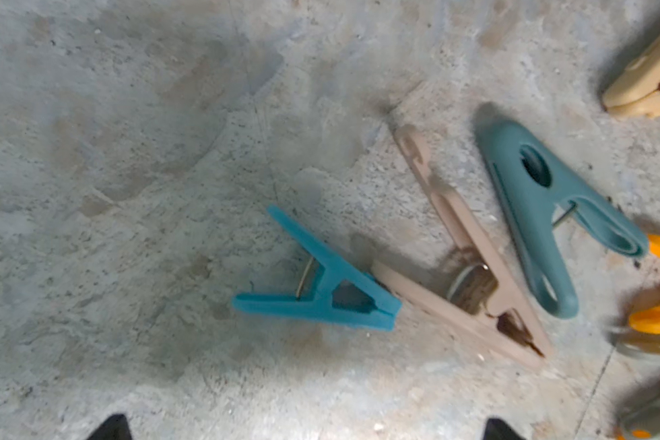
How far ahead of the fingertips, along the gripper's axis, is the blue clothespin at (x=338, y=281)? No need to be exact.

0.04 m

